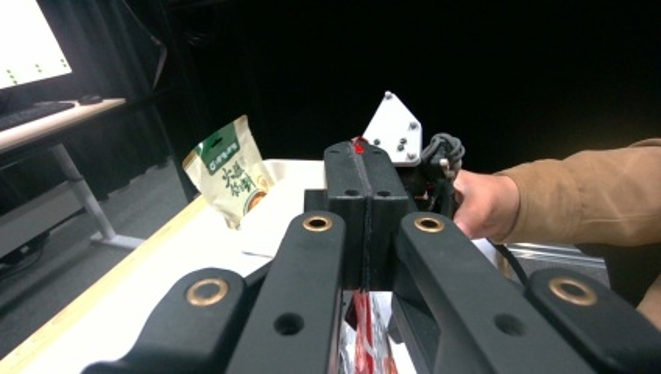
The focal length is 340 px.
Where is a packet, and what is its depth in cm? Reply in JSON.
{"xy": [223, 165], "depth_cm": 49.0}
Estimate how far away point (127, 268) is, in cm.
53.9
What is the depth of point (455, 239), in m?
0.07
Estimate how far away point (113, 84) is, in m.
2.29
